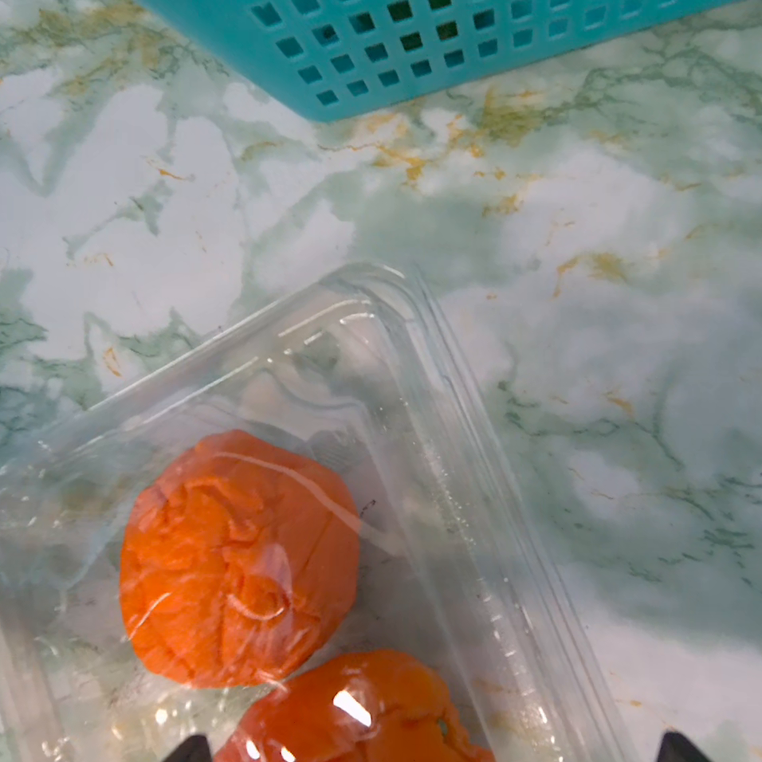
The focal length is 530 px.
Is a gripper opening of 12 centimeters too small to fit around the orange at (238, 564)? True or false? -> false
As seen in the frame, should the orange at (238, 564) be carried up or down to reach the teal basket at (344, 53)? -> up
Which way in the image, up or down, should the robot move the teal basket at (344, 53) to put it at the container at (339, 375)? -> down
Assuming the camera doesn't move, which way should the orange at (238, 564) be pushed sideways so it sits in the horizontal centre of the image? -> right
